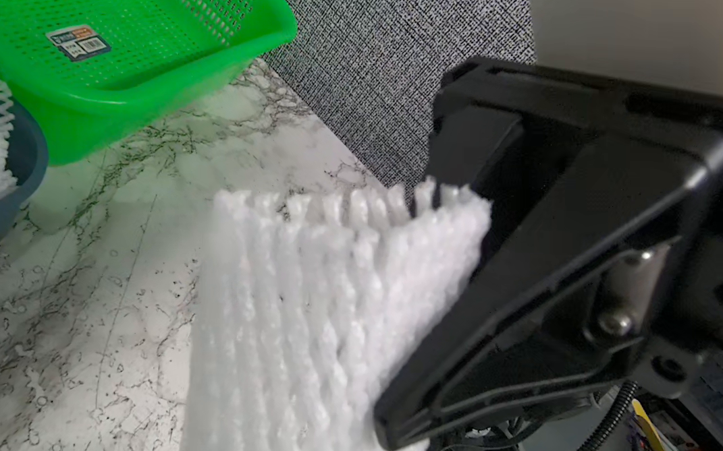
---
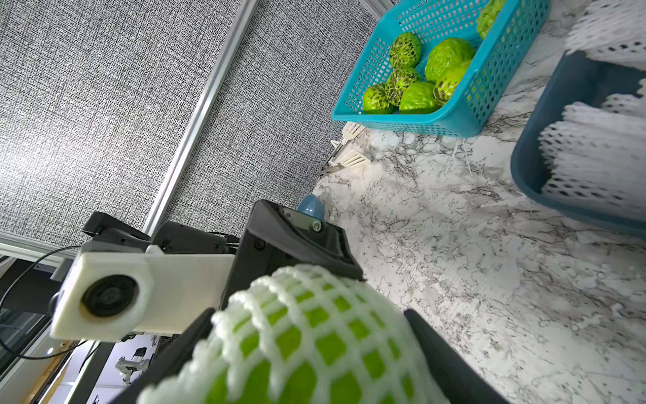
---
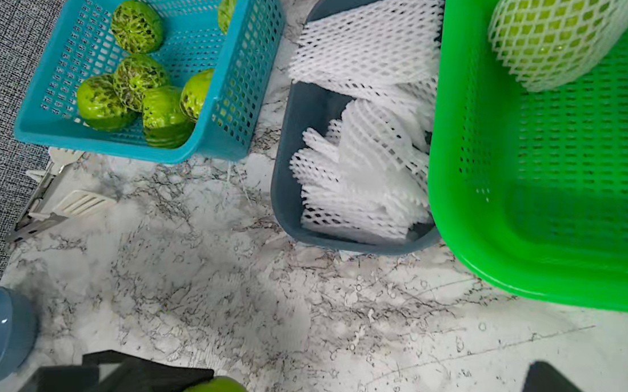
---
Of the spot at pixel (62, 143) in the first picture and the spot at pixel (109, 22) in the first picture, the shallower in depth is the spot at pixel (62, 143) in the first picture.
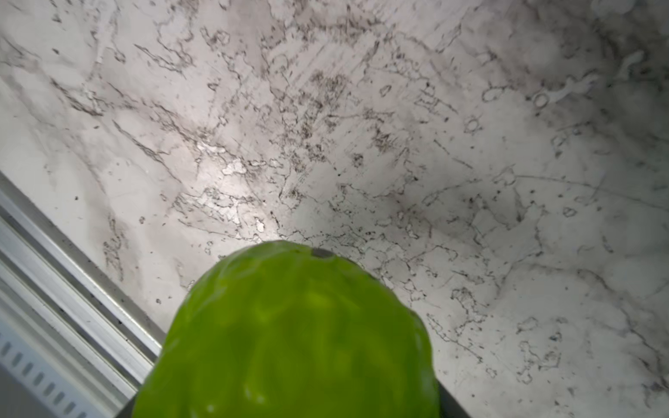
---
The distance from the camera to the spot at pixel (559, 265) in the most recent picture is 0.153 m.
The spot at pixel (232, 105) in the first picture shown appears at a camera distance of 0.517 m.
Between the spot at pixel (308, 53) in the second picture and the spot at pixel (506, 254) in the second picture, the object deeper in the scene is the spot at pixel (308, 53) in the second picture.
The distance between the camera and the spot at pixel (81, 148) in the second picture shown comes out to 0.599 m.
